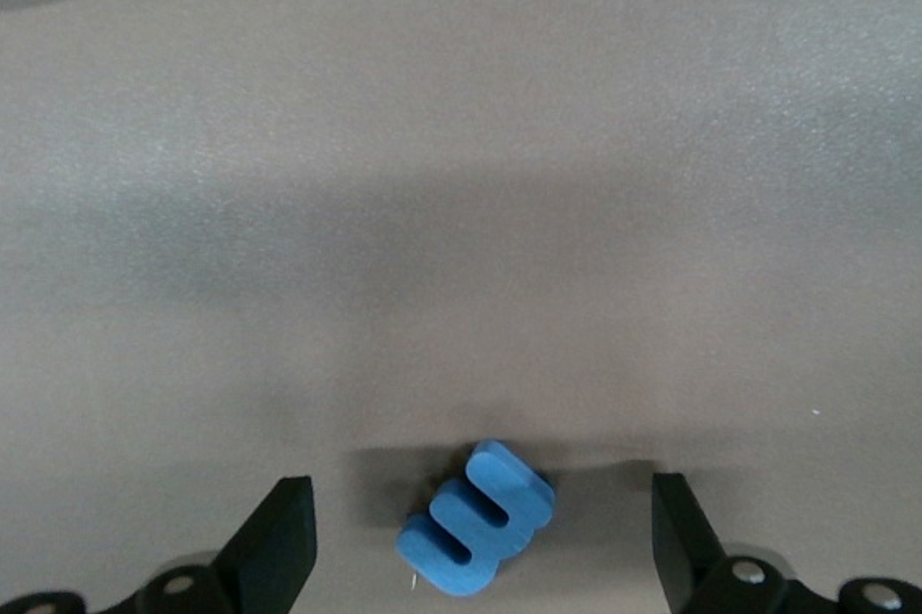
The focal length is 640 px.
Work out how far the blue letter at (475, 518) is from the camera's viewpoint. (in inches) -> 6.0 inches
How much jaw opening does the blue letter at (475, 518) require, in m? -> 0.025 meters
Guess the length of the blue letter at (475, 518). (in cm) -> 3.9 centimeters
